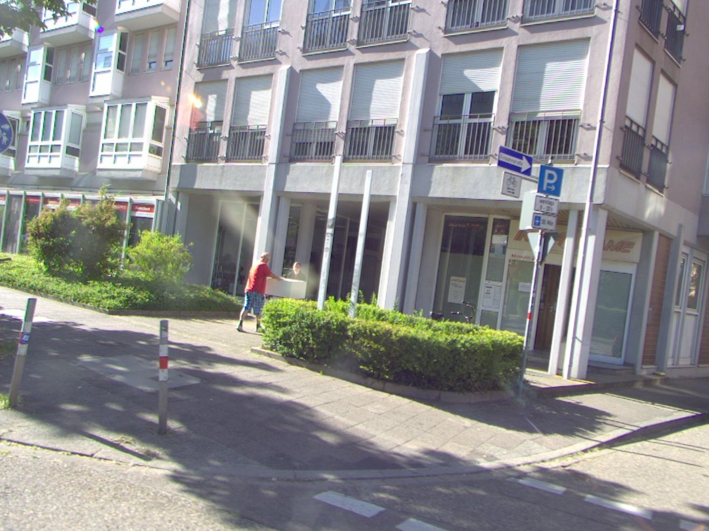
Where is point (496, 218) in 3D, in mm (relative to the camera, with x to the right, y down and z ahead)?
(3476, -1106, 13018)

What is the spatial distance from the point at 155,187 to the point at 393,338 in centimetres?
1496

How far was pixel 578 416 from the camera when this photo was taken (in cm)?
749

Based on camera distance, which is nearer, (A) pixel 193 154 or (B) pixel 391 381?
(B) pixel 391 381

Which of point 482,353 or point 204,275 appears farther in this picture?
point 204,275

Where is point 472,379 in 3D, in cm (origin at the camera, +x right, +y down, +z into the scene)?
(163, 152, 726)

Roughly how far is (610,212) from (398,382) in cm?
606

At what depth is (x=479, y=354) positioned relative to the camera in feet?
23.7

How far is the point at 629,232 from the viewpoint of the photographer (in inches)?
477

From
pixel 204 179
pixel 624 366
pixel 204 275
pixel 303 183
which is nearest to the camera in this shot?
pixel 624 366

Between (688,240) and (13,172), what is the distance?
2730 centimetres

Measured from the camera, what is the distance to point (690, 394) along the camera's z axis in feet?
37.4

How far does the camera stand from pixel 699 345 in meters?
14.7

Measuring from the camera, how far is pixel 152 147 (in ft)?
64.2

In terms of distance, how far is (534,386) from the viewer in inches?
340

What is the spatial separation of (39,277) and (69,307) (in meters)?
2.78

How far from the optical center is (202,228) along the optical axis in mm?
17726

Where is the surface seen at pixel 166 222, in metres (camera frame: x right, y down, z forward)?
(-5.87, -1.27, 16.78)

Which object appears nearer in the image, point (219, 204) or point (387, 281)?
point (387, 281)

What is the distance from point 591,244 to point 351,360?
213 inches

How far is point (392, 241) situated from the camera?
40.7 ft

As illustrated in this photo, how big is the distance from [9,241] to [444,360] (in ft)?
67.6

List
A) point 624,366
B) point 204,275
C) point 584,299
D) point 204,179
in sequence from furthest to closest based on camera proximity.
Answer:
point 204,275 > point 204,179 > point 624,366 > point 584,299
